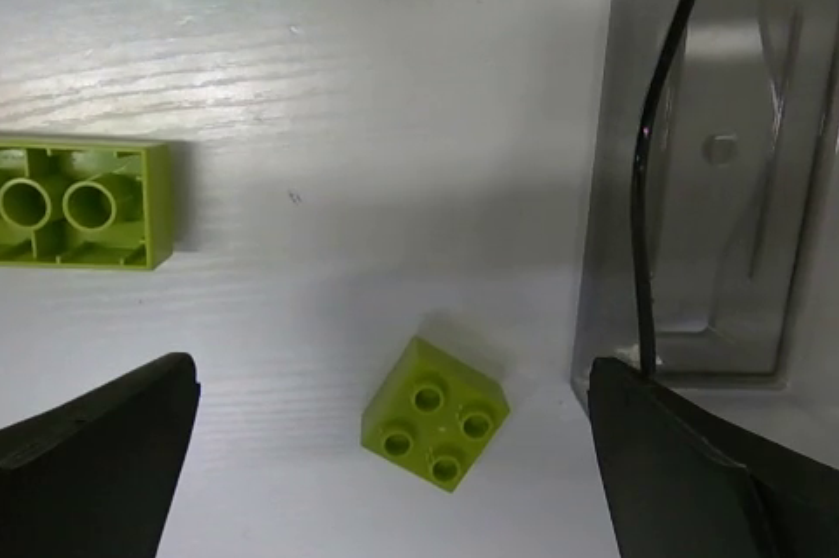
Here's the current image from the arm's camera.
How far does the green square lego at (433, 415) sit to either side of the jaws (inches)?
0.4 inches to the right.
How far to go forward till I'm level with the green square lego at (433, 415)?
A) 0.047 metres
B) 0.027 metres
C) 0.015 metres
C)
